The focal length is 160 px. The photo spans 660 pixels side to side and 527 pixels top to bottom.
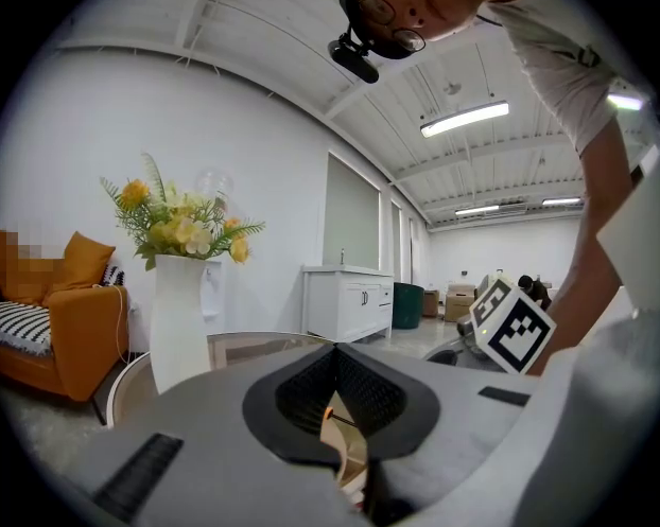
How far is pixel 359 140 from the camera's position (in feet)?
7.127

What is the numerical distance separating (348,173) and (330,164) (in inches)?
16.17

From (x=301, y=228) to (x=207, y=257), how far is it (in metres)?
1.427

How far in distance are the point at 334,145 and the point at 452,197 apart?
11.585 ft

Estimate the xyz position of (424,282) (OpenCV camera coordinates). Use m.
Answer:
(2.922, 0.596, 4.472)

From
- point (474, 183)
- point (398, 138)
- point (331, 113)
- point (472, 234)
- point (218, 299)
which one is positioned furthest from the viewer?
point (472, 234)

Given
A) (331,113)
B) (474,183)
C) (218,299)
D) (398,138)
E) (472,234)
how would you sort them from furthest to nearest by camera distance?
(472,234) → (474,183) → (398,138) → (331,113) → (218,299)

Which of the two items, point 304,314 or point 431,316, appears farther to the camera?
point 431,316

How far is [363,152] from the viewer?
7.378ft

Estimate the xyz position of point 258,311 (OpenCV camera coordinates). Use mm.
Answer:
(-595, 397, 1242)

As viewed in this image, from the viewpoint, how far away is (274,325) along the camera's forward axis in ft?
4.361

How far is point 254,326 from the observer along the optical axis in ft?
3.948

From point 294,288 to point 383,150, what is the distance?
271.5 centimetres

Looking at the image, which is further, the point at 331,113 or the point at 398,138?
the point at 398,138

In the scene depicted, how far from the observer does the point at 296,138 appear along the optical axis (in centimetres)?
156.8

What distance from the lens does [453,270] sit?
170.34 inches

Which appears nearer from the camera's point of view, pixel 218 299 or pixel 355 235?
pixel 218 299

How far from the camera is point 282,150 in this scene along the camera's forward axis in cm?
145.2

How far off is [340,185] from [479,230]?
4815 millimetres

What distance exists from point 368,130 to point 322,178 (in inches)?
48.32

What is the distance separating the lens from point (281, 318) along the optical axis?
54.50 inches

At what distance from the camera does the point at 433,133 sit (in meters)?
1.503

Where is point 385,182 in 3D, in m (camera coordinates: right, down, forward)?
(1.162, -1.697, 3.034)
